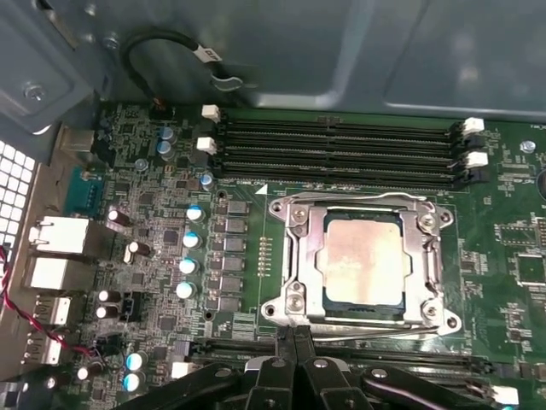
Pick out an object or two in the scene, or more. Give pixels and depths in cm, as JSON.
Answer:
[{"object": "board", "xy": [154, 248], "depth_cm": 18.7}]

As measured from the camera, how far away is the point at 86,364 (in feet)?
0.546

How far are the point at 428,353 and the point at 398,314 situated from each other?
0.95 inches

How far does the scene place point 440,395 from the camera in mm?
95

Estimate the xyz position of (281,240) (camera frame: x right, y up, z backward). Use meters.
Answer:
(0.006, -0.017, -0.186)

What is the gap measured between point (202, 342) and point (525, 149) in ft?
0.700

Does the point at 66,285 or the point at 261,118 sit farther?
the point at 261,118

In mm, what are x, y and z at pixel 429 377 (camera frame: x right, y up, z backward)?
(77, -82, -164)

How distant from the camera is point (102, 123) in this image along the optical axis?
0.663 feet

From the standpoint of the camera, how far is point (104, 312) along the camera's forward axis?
6.55 inches

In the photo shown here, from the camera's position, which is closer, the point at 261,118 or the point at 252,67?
the point at 252,67

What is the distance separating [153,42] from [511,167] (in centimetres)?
20.7

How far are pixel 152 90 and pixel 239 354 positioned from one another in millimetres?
154

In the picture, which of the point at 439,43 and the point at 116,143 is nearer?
the point at 439,43

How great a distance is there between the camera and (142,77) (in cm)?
18.3

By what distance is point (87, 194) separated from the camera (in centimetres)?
18.9

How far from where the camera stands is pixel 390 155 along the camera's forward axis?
0.198 meters

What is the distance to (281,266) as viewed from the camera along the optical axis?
0.182m
